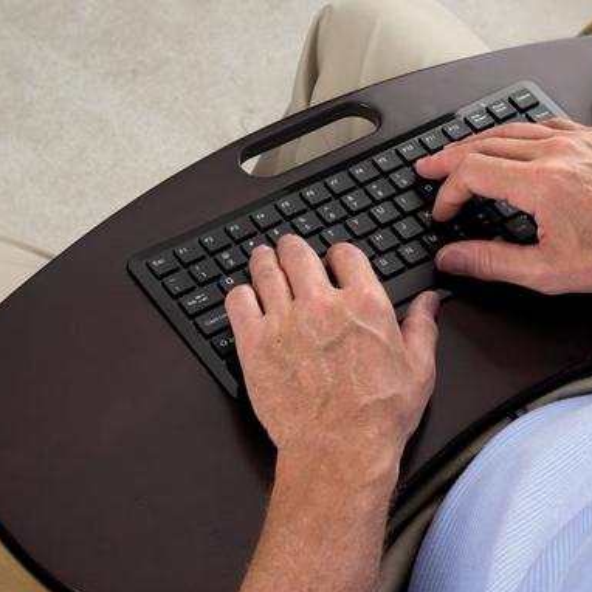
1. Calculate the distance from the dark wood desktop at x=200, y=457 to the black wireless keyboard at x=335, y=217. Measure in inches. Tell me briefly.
That's roughly 6.9 inches.
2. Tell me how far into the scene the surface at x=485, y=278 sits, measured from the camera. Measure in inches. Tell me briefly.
Maybe 43.9 inches.
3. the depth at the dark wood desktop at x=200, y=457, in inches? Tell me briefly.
Maybe 41.1 inches.
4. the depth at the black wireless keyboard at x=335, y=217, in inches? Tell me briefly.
44.1 inches.
